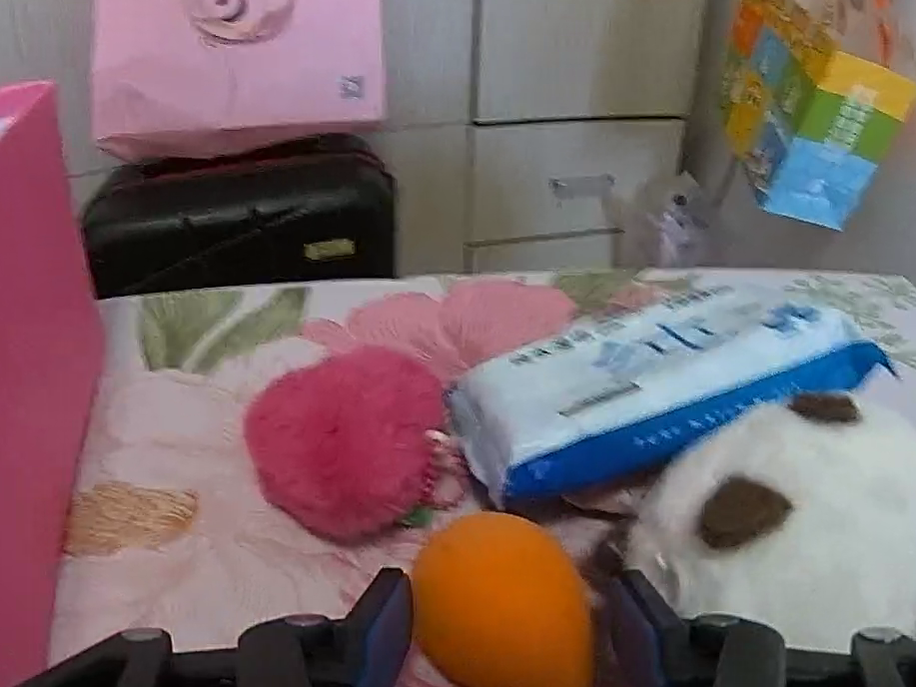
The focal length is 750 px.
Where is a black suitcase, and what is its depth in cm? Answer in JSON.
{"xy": [242, 216], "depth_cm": 69.9}
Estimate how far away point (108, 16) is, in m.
0.621
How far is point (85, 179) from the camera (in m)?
0.802
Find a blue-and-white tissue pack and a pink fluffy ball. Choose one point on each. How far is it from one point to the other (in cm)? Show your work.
Blue-and-white tissue pack: at (656, 395), depth ~ 19.2 cm
Pink fluffy ball: at (344, 440), depth ~ 19.4 cm
Gap in the image plane ~ 8.3 cm
Depth gap = 19.4 - 19.2 = 0.2 cm
Distance = sqrt(gap in the image plane**2 + depth gap**2) = sqrt(8.3**2 + 0.2**2) = 8.3 cm
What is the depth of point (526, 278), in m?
0.328
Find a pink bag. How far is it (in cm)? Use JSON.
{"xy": [242, 31], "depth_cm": 66.8}
